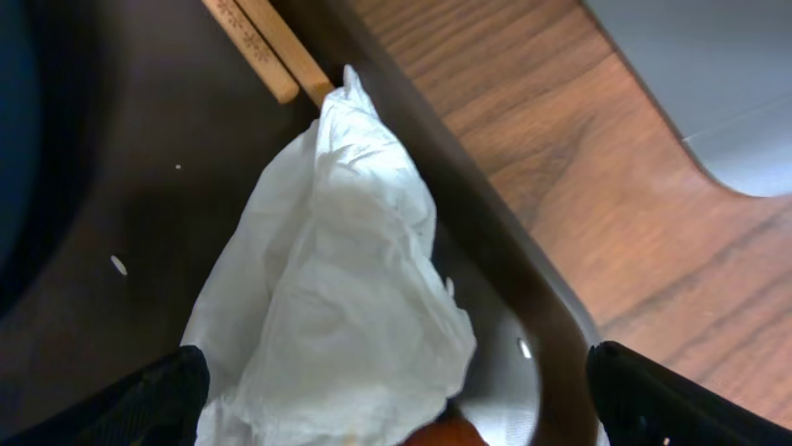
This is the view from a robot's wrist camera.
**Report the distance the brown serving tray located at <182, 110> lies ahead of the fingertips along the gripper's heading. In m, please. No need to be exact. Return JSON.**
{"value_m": 0.05}

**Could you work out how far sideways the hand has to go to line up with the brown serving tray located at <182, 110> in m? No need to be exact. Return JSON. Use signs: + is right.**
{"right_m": -0.06}

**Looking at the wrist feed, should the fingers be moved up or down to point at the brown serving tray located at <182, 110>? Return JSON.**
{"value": "up"}

